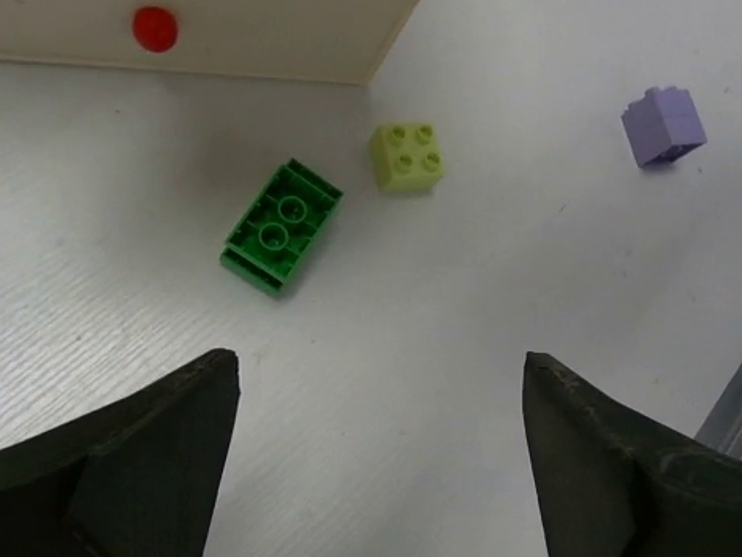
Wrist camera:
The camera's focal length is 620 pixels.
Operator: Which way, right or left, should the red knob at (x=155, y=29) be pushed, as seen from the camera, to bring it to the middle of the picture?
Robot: right
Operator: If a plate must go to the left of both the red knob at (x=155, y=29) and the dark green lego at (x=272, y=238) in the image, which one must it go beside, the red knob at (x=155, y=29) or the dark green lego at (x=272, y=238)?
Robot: the red knob
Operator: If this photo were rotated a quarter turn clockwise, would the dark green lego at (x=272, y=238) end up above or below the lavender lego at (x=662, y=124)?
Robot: above
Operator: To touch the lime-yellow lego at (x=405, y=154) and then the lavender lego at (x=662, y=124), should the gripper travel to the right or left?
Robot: right
